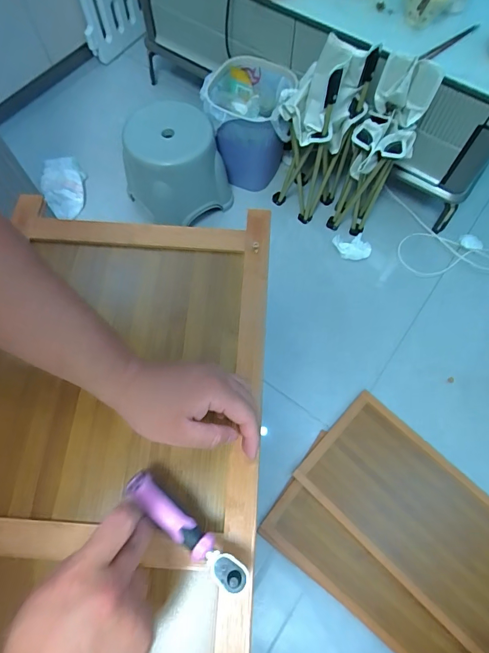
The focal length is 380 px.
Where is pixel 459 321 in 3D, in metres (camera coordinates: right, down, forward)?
(0.636, -0.014, 1.129)

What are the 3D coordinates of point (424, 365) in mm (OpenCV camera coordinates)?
(516, 111, 1092)

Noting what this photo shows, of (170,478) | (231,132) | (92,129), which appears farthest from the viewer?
(92,129)

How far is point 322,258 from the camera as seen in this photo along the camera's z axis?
1271 mm

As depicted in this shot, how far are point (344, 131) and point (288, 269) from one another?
44.9 cm

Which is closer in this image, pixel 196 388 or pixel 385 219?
pixel 196 388

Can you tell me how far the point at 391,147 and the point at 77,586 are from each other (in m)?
1.03

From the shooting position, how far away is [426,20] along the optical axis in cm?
87.0

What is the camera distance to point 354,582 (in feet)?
2.90

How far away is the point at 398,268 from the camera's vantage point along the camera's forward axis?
1.23 meters

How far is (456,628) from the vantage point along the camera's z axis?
84.2 centimetres

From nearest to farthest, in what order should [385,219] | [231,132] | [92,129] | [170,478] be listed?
[170,478], [231,132], [385,219], [92,129]

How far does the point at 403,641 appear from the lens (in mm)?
841

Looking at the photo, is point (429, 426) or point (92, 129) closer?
point (429, 426)

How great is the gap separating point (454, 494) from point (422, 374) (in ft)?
1.03

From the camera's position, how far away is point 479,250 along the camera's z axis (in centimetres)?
117.2

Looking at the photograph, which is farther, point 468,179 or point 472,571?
point 468,179

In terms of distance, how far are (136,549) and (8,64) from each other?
161.9 centimetres

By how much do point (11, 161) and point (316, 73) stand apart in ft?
2.37

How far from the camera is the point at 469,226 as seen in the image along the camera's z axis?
3.936 ft

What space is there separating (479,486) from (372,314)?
529 mm

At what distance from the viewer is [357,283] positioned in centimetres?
123.1

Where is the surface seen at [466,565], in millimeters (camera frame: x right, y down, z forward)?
(517, 556, 888)
